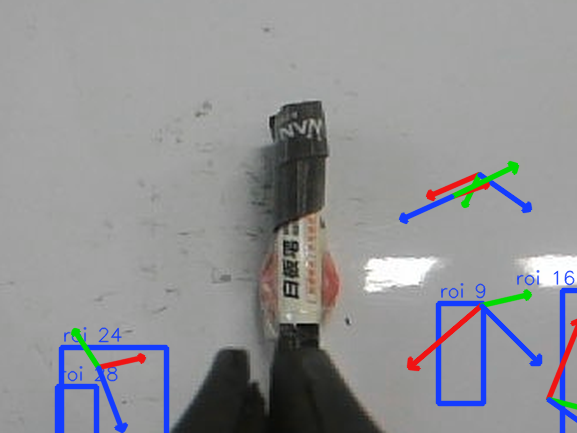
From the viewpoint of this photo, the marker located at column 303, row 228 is 30.3 cm away.
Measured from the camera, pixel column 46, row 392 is 32.4 cm away.
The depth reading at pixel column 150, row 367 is 32.5 cm.
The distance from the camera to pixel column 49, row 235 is 33.1 cm.
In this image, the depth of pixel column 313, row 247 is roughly 30.4 cm.
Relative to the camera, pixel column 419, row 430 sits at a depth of 32.2 cm.
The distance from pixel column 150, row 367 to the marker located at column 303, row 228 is 8.2 cm.
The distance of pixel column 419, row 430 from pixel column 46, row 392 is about 14.2 cm.
